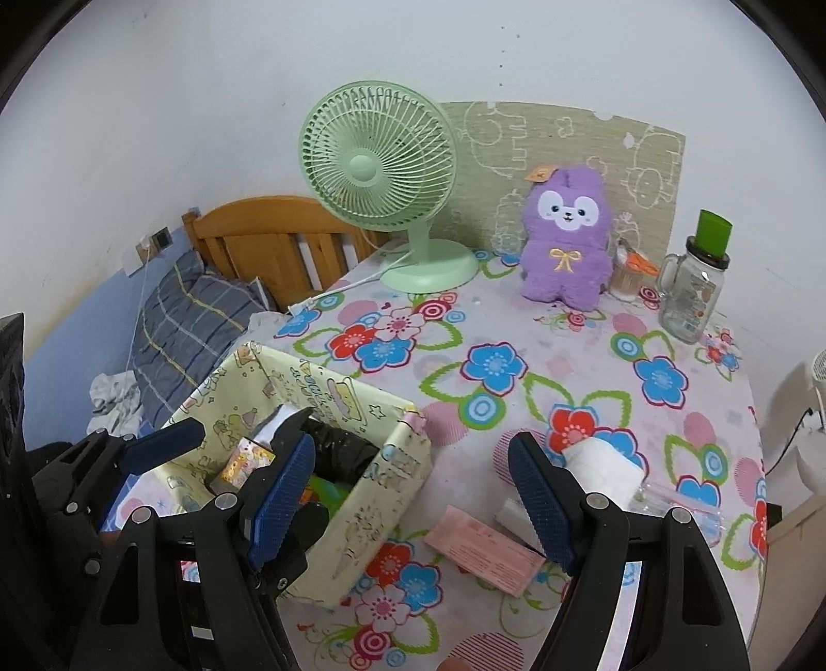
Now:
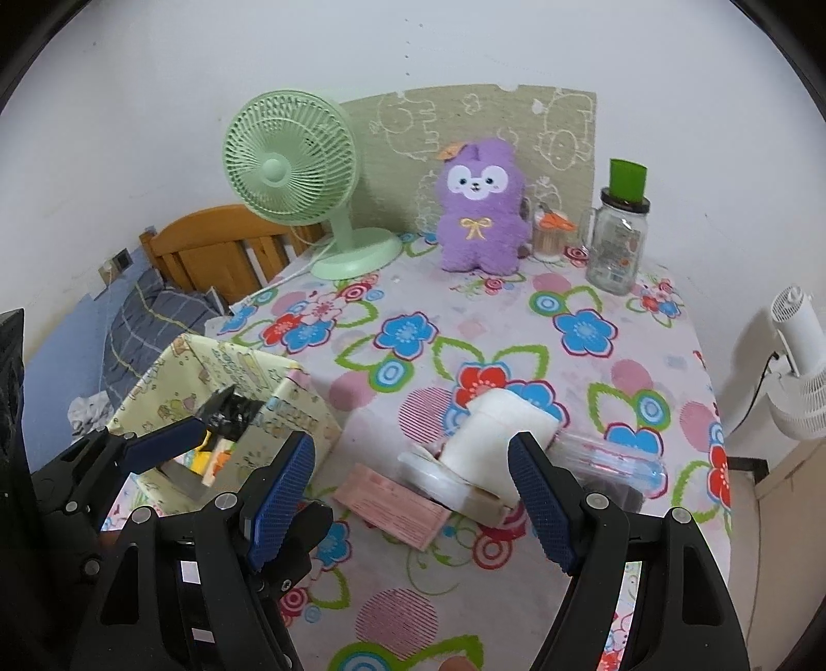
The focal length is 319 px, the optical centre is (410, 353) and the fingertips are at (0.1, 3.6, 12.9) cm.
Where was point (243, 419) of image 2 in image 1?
[325, 450]
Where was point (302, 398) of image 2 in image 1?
[414, 443]
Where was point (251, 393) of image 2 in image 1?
[331, 419]
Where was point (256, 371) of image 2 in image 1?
[350, 402]
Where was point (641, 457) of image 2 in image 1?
[706, 510]
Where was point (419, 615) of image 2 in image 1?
[507, 657]
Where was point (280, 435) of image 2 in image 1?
[389, 485]
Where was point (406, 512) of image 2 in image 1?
[503, 559]
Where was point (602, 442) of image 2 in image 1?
[674, 494]
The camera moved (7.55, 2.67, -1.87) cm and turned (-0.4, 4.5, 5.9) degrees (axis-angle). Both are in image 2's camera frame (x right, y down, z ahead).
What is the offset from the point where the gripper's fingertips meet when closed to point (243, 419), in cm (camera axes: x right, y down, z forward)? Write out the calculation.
Match in image 1: (325, 450)
Lens distortion: too large to triangulate
Depth ~ 27.4 cm
Right of the camera ~ -16.1 cm
Down from the camera ~ 6.4 cm
From the fingertips = (right, down, depth) - fingertips = (-16.1, 6.4, 27.4) - (0.1, 3.6, 12.9) = (-16.2, 2.8, 14.5) cm
Is that point where the fingertips would close? no
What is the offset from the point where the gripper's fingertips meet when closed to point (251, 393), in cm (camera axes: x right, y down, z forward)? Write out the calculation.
Match in image 1: (331, 419)
Lens distortion: too large to triangulate
Depth ~ 29.8 cm
Right of the camera ~ -16.4 cm
Down from the camera ~ 4.0 cm
From the fingertips = (right, down, depth) - fingertips = (-16.4, 4.0, 29.8) - (0.1, 3.6, 12.9) = (-16.5, 0.4, 16.9) cm
Is that point where the fingertips would close? no
